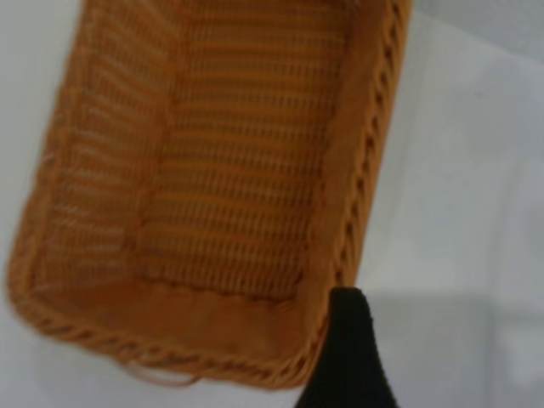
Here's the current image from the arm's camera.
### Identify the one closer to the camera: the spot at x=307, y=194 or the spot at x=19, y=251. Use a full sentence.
Comparing the spot at x=307, y=194 and the spot at x=19, y=251, the smaller distance from the camera belongs to the spot at x=19, y=251.

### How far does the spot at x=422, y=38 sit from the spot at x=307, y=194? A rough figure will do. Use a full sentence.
The spot at x=422, y=38 lies at a distance from the spot at x=307, y=194 of about 138 millimeters.

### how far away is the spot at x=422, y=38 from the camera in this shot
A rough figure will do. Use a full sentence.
Measured from the camera, the spot at x=422, y=38 is 371 millimeters away.

